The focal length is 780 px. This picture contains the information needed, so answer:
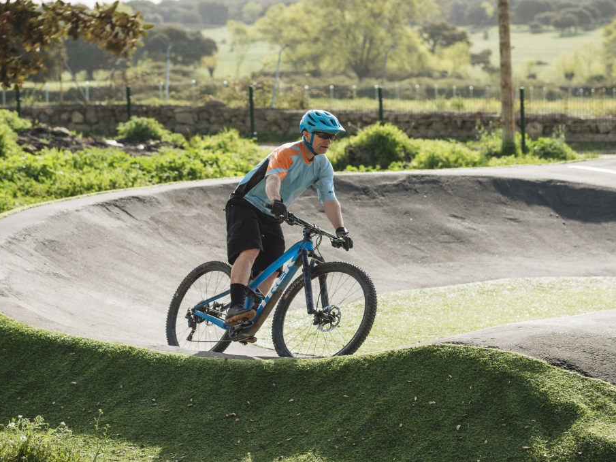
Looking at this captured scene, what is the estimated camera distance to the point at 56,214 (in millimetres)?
9237

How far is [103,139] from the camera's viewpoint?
1999 centimetres

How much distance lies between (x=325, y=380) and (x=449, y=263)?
18.7 ft

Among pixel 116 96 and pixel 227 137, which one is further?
pixel 116 96

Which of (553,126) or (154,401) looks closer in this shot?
(154,401)

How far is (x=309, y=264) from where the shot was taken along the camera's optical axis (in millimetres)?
5728

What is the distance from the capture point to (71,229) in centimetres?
904

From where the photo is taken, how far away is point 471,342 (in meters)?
4.80

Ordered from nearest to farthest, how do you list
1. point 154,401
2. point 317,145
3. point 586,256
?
1. point 154,401
2. point 317,145
3. point 586,256

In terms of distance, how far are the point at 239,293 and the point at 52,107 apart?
78.3ft

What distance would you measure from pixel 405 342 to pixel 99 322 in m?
2.67

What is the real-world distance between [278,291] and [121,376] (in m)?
1.34

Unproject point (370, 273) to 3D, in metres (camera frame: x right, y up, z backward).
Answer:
(0.79, -0.53, -9.79)

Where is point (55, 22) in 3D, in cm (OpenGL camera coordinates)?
(-126, 104, -393)

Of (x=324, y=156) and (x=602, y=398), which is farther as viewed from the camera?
(x=324, y=156)

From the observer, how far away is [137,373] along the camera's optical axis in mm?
5127

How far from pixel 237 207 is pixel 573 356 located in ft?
8.85

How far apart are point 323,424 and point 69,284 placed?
13.6ft

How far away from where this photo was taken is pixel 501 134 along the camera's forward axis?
820 inches

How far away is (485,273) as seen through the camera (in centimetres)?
981

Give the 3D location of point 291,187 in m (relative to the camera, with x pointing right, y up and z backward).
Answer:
(-0.12, 0.33, -5.95)

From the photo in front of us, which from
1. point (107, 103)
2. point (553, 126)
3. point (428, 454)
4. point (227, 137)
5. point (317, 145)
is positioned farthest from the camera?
point (107, 103)

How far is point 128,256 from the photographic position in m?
9.09
